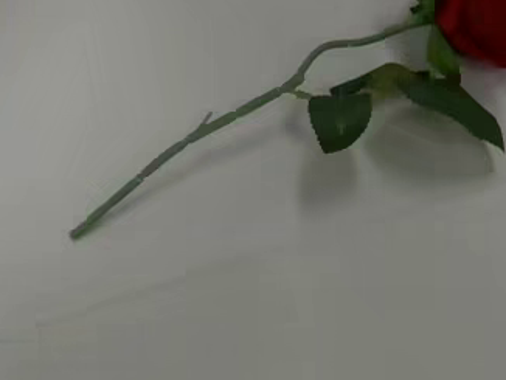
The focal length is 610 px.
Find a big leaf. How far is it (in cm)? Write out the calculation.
Location: (334, 124)
Endpoints: (313, 125), (369, 121)
Span in pixels = sqrt((369 - 313)^2 + (125 - 121)^2) = 56 px
Actual span ≈ 2.8 cm
Distance = focal length * actual span / span in pixels = 610 * 2.8 / 56 = 30.5 cm
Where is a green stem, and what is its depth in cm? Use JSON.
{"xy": [291, 86], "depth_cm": 37.2}
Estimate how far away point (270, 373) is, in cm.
31.0
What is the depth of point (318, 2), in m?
0.39
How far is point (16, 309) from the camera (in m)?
0.38
